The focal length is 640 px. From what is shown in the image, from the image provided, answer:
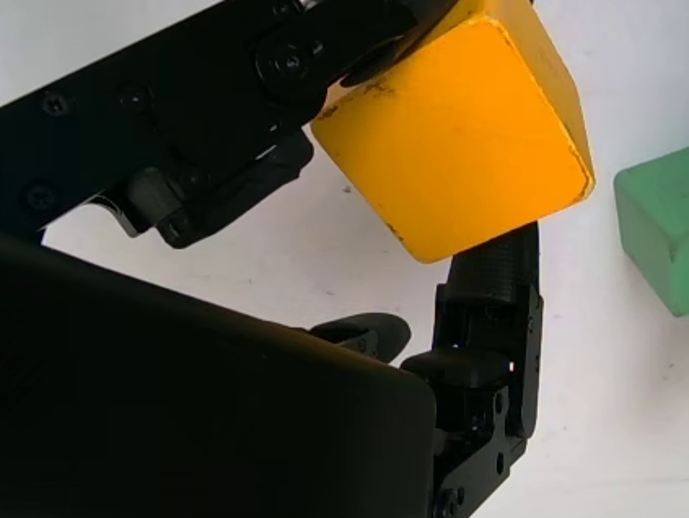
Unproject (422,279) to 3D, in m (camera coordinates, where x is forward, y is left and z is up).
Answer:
(0.303, -0.037, -0.009)

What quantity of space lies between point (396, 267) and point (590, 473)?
22.0 cm

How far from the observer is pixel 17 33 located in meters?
0.223

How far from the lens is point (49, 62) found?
23.0cm

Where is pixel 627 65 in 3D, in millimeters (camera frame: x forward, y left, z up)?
(242, -112, 76)

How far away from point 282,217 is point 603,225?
147 millimetres

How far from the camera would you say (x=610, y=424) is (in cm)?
38.1

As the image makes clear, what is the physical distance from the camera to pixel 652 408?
1.228ft

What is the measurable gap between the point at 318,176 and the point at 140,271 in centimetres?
9.2

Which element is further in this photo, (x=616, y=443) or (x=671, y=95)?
(x=616, y=443)

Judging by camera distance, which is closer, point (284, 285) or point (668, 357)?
point (284, 285)

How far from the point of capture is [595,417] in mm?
376

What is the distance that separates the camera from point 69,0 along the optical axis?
218mm

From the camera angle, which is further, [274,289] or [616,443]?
[616,443]

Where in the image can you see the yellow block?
(456, 126)

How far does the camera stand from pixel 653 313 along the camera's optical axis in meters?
0.327

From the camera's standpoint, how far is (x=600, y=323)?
1.080ft

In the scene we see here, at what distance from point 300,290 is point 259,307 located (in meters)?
0.021
